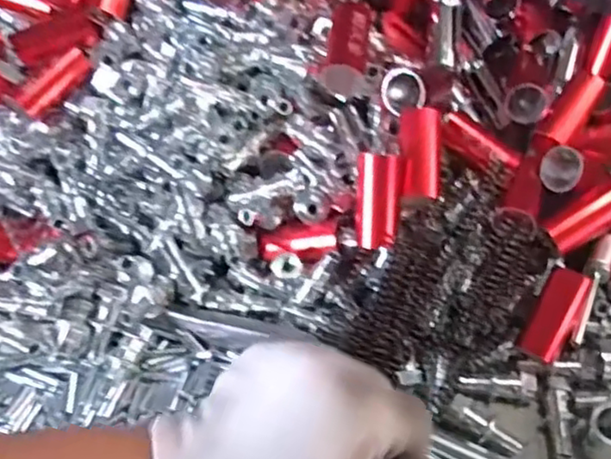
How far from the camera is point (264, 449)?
24.8 cm

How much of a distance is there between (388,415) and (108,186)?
1.031 feet

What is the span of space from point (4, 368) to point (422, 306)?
28.3 cm

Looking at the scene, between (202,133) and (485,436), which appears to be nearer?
(485,436)

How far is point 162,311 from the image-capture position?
458 millimetres

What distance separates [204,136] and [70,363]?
0.181m

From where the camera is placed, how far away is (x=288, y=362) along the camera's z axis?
26.8 centimetres

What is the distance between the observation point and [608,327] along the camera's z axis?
0.419 meters

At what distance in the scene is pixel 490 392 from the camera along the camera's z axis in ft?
1.337

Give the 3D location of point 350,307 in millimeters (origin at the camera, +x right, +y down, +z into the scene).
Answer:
(32, 54, 442)

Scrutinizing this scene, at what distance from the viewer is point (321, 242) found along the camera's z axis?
45.4 centimetres

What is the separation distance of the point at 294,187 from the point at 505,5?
0.222m

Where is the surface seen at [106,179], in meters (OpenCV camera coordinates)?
(-0.139, -0.033, 0.492)

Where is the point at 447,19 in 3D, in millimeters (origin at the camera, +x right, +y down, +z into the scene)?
(111, -160, 508)

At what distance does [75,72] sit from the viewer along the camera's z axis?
1.742ft

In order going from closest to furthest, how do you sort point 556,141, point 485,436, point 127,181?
point 485,436, point 556,141, point 127,181

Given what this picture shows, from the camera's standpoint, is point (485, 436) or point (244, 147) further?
point (244, 147)

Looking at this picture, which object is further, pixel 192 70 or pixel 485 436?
pixel 192 70

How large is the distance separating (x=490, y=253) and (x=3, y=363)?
13.19 inches

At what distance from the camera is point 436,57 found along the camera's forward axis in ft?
1.662

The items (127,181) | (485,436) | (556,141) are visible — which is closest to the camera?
(485,436)

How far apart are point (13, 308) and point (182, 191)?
0.444ft

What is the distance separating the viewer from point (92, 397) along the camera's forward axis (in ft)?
1.462
